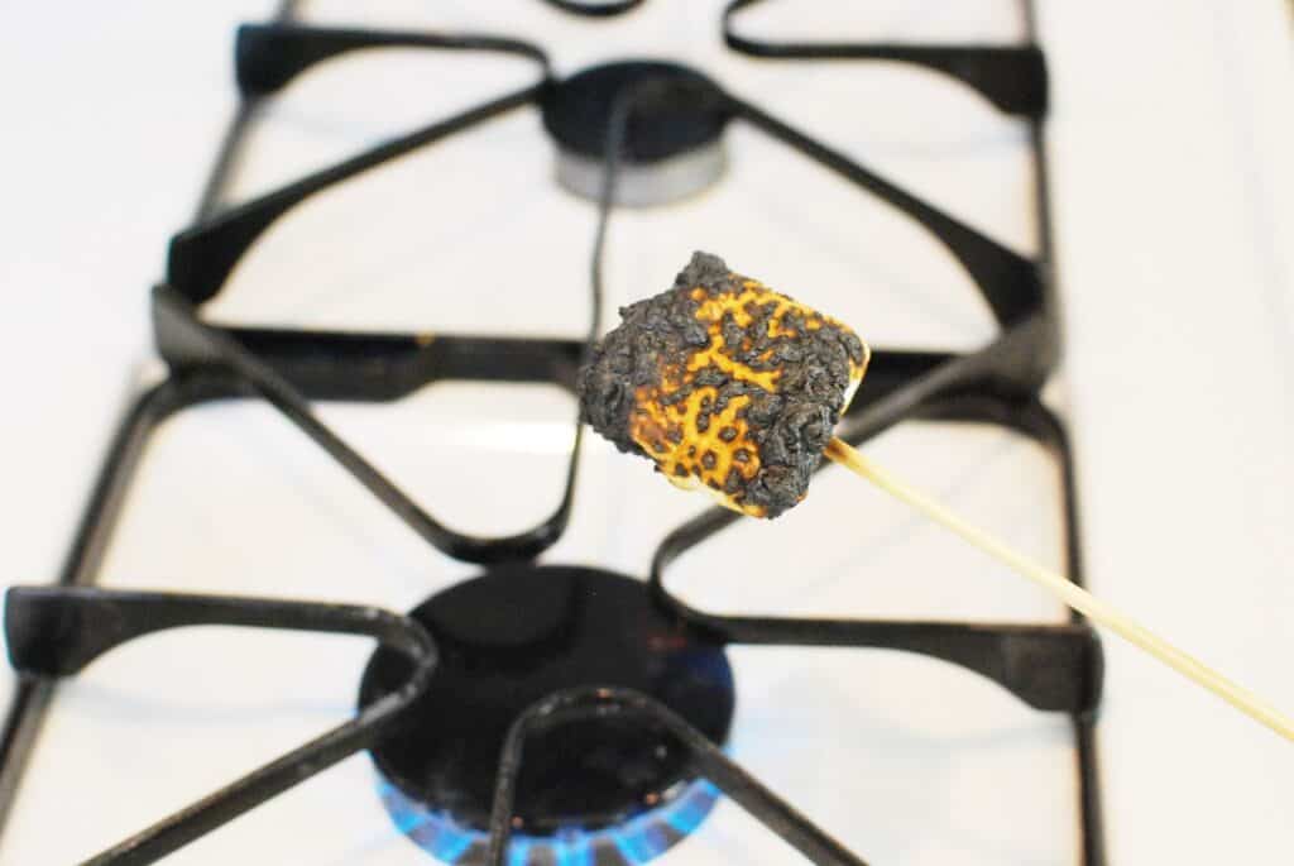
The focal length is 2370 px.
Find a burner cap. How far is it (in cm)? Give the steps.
Position in the image: (568, 761)
Edge pixels: (363, 704), (733, 702)
Span in pixels = √((733 - 363)² + (704 - 702)²) = 370 px
Real span ≈ 9.0 cm
Depth = focal length · real span / span in pixels = 2370 · 9.0 / 370 = 57.6 cm
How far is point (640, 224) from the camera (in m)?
0.725
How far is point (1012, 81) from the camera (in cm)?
75.0
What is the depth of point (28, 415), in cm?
66.2
